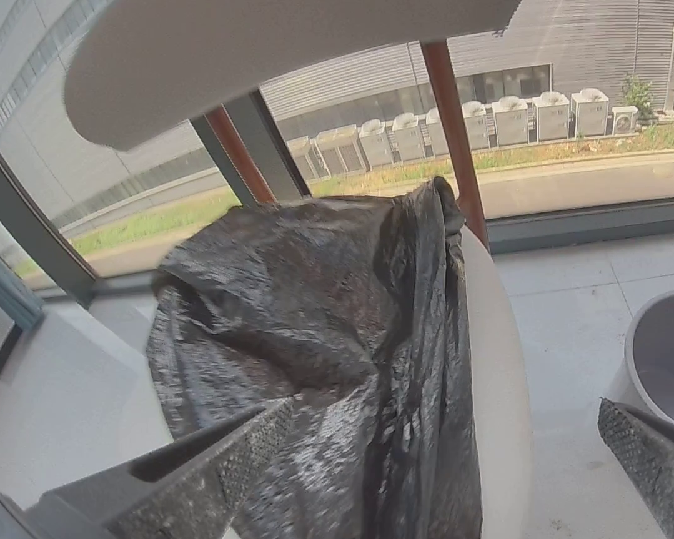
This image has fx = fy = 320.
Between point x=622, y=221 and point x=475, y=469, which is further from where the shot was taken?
point x=622, y=221
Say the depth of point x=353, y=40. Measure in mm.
211
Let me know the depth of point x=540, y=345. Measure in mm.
576
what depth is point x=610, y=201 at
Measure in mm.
641
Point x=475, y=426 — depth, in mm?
182
